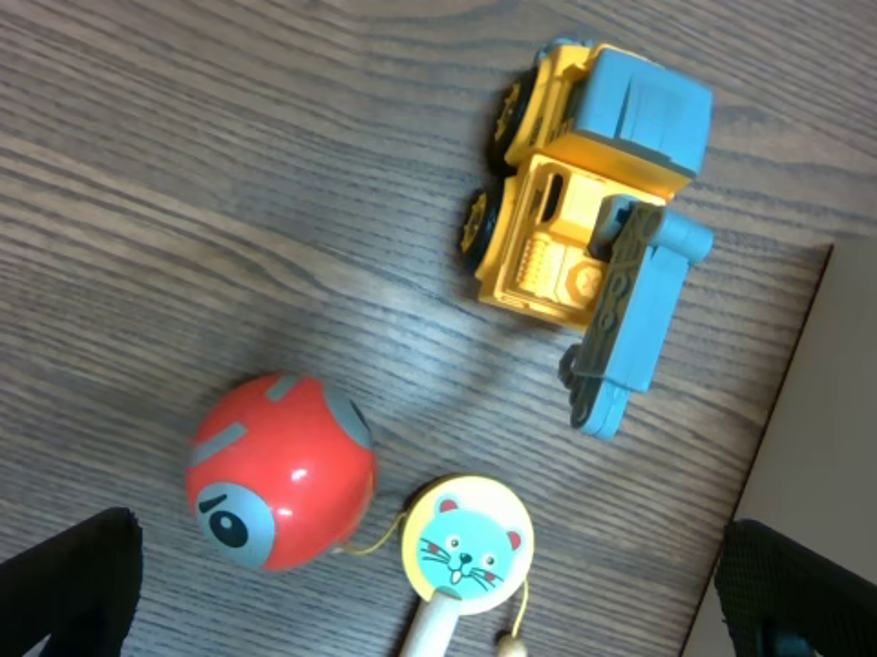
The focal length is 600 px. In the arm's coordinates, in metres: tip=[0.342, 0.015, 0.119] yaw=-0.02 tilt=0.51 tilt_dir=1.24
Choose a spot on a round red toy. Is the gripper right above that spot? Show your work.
Round red toy: at (282, 457)
Going straight down, the gripper lands at: (382, 445)
Error right in the image ~ -0.029 m
Error up in the image ~ 0.000 m
Image right, in the arm's axes = (cos(yaw), sin(yaw)) = (cos(-0.02), sin(-0.02)) = (1.000, -0.020)
Image up, in the arm's axes = (-sin(yaw), cos(yaw)) = (0.020, 1.000)
Move = error right * image right + error up * image up = -0.029 * (1.000, -0.020) + 0.000 * (0.020, 1.000) = (-0.029, 0.001) m
New position = tip + move = (0.342, 0.015) + (-0.029, 0.001) = (0.313, 0.016) m
Distance to move = sqrt((-0.029)**2 + 0.001**2) = 0.029 m
Lined up (within 0.02 m)? 0.029 >= 0.02, so no
